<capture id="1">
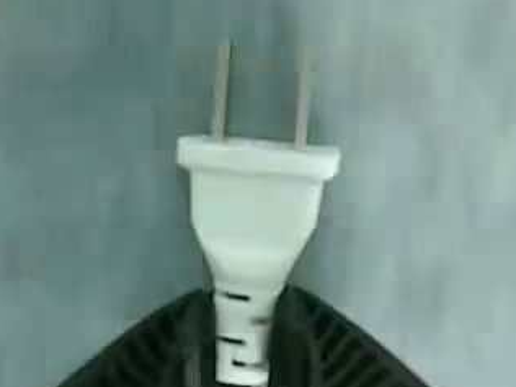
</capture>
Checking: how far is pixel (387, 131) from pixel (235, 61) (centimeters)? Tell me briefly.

The distance separating pixel (387, 131) and pixel (235, 61) is roughly 2.7 centimeters.

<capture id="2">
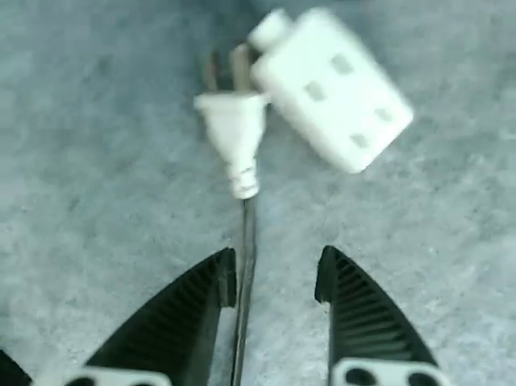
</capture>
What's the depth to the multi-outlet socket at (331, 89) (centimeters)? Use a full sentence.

The camera is separated from the multi-outlet socket at (331, 89) by 11.3 centimeters.

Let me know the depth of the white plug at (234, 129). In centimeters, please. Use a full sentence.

The camera is separated from the white plug at (234, 129) by 12.8 centimeters.

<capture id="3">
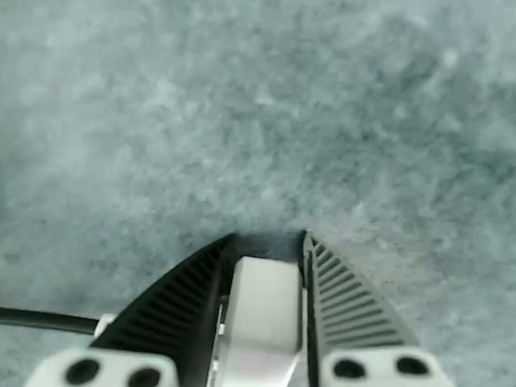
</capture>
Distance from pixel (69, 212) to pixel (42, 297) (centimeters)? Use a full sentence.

The real-world distance between pixel (42, 297) and pixel (69, 212) is approximately 3.9 centimeters.

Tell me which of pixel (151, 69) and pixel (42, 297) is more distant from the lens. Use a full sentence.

Ranking pixel (151, 69) and pixel (42, 297) by depth, the farther comes out as pixel (42, 297).

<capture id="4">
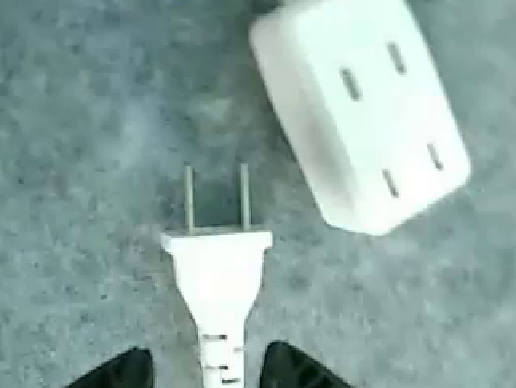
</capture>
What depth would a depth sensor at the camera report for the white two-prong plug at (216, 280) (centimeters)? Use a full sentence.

The estimated depth of the white two-prong plug at (216, 280) from the camera is 14.8 centimeters.

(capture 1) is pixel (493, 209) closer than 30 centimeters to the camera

yes

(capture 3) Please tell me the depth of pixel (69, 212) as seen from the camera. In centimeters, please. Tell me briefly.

The range from the camera to pixel (69, 212) is 11.4 centimeters.

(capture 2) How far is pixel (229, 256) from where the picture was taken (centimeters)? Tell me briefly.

Measured from the camera, pixel (229, 256) is 12.0 centimeters away.

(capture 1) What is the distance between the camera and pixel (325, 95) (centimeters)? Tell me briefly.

Pixel (325, 95) is at a depth of 11.6 centimeters.

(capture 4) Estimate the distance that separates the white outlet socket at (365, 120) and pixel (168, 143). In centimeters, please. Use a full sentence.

The direct distance between the white outlet socket at (365, 120) and pixel (168, 143) works out to 4.3 centimeters.

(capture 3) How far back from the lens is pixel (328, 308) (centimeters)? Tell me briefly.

Pixel (328, 308) is at a depth of 9.4 centimeters.

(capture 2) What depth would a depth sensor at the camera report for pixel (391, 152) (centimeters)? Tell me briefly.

In camera coordinates, pixel (391, 152) has a depth of 14.1 centimeters.

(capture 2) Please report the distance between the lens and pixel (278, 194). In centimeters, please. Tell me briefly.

The camera's distance to pixel (278, 194) comes out to 14.8 centimeters.

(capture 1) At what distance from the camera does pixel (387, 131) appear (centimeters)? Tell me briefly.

Pixel (387, 131) sits 11.7 centimeters from the camera.

